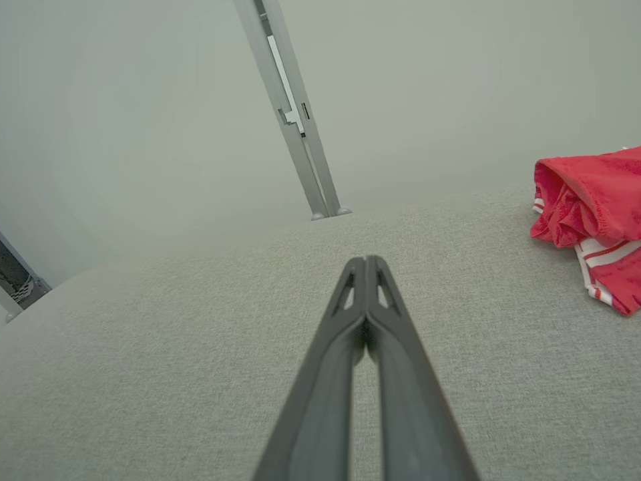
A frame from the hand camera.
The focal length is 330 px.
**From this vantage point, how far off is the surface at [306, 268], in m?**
approx. 0.383 m

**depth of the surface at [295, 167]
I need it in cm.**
approx. 80.4 cm

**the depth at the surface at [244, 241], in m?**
approx. 0.515 m

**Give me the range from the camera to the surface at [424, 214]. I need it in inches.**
approx. 16.7 in

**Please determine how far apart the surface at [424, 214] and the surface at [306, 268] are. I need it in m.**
approx. 0.172 m

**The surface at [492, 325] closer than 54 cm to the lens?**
yes

